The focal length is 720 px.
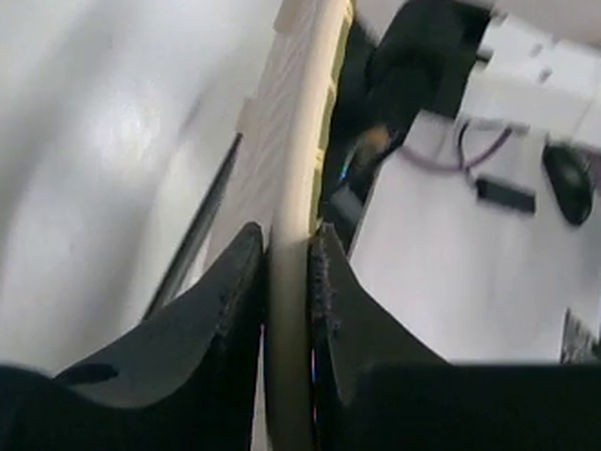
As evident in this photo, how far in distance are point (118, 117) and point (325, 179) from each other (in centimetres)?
17.9

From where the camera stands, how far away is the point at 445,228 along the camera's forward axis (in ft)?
2.252

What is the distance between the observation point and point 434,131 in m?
0.695

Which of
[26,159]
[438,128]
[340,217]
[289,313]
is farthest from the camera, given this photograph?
[438,128]

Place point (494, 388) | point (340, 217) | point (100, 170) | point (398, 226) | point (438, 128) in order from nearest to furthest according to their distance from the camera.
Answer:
point (494, 388), point (100, 170), point (340, 217), point (398, 226), point (438, 128)

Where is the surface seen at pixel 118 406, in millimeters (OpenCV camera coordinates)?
(-11, 10, 43)

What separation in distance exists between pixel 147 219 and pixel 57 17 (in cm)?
13.1

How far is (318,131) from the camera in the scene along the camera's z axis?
0.462 feet

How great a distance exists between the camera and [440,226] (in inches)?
26.82

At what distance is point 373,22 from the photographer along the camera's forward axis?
0.641 m

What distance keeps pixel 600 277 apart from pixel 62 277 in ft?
2.571

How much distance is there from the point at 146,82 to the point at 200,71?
49mm

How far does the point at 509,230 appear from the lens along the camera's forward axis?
0.786m

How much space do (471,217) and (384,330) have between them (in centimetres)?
65.6

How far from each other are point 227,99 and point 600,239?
676mm

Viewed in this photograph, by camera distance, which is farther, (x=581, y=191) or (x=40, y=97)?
(x=581, y=191)

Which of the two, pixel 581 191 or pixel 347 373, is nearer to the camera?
pixel 347 373

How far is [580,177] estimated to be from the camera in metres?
0.879

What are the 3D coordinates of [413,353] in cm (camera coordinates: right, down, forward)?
(1.3, 1.4, 8.2)

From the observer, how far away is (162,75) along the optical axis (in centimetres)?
46.3

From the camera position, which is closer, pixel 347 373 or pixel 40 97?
pixel 347 373

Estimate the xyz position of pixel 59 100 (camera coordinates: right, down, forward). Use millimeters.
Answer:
(-138, -71, 406)

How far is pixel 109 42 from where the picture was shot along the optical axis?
436 millimetres
